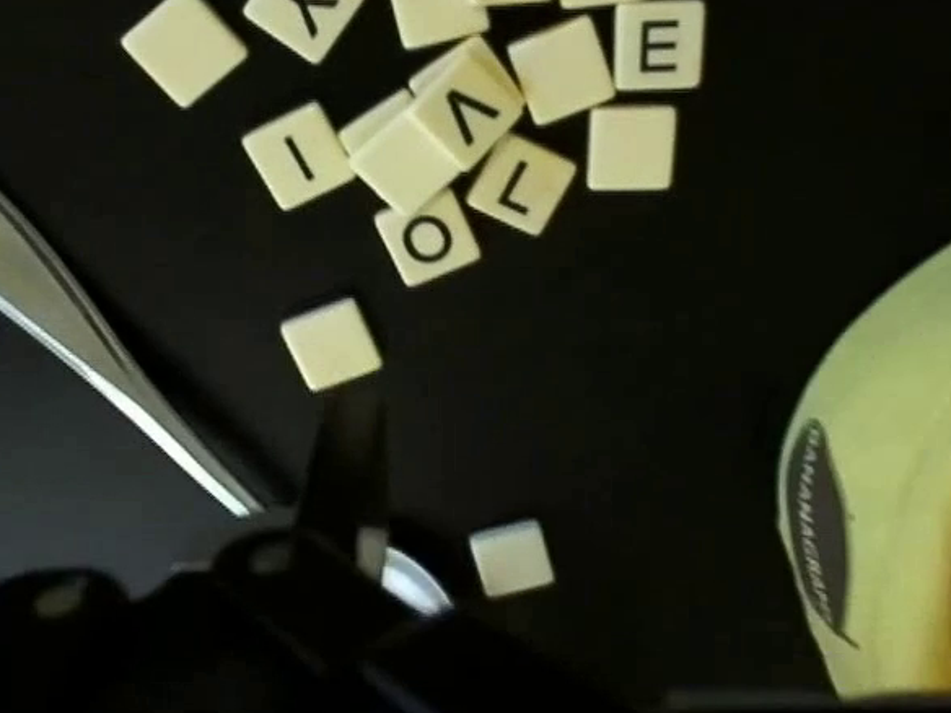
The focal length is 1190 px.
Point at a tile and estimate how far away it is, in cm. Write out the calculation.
Location: (179, 41)
Opposite edges: (152, 11), (215, 81)
Apparent size = sqrt((215 - 152)^2 + (81 - 11)^2) = 94 px
Actual size: about 1.9 cm
Depth = focal length * actual size / apparent size = 1190 * 1.9 / 94 = 24.1 cm
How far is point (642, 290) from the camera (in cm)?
28.0
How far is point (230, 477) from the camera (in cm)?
28.9
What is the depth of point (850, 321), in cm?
28.8
